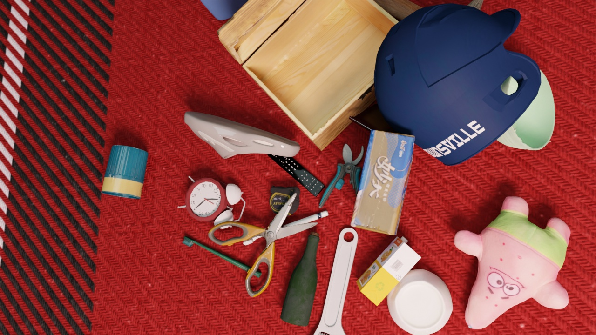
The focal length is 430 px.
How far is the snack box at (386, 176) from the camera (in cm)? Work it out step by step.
Edges: (394, 133), (373, 231)
Physical span across the view ≈ 17.3 cm
Apparent span = √((394 - 373)² + (231 - 133)²) = 100 px
Distance from the camera = focal length · physical span / apparent span = 430 · 17.3 / 100 = 74.4 cm
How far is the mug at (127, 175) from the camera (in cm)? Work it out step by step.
Edges: (130, 146), (120, 196)
Physical span across the view ≈ 11.4 cm
Apparent span = √((130 - 120)² + (196 - 146)²) = 51 px
Distance from the camera = focal length · physical span / apparent span = 430 · 11.4 / 51 = 96.1 cm
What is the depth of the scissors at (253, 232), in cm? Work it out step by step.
Edges: (221, 245), (295, 194)
Physical span across the view ≈ 17.8 cm
Apparent span = √((295 - 221)² + (245 - 194)²) = 90 px
Distance from the camera = focal length · physical span / apparent span = 430 · 17.8 / 90 = 85.0 cm
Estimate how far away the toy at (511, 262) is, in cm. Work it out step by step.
Edges: (506, 197), (505, 312)
Physical span across the view ≈ 19.3 cm
Apparent span = √((506 - 505)² + (312 - 197)²) = 115 px
Distance from the camera = focal length · physical span / apparent span = 430 · 19.3 / 115 = 72.2 cm
